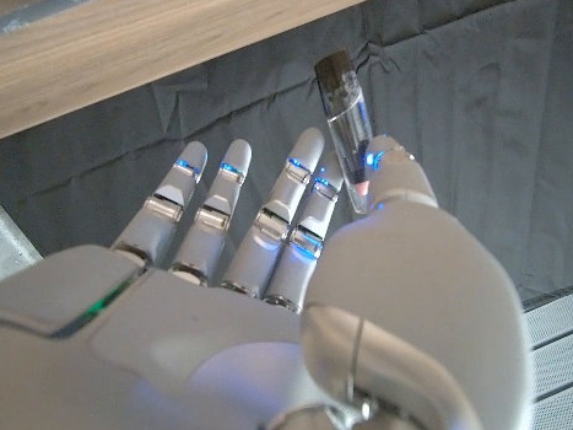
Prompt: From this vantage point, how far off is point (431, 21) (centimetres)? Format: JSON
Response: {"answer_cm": 54.3}

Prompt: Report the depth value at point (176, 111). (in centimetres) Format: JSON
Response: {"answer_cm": 51.3}

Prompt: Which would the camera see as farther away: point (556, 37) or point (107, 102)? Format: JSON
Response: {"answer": "point (556, 37)"}

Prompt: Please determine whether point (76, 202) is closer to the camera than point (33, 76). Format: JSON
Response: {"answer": false}

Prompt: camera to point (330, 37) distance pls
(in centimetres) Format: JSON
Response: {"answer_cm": 51.3}

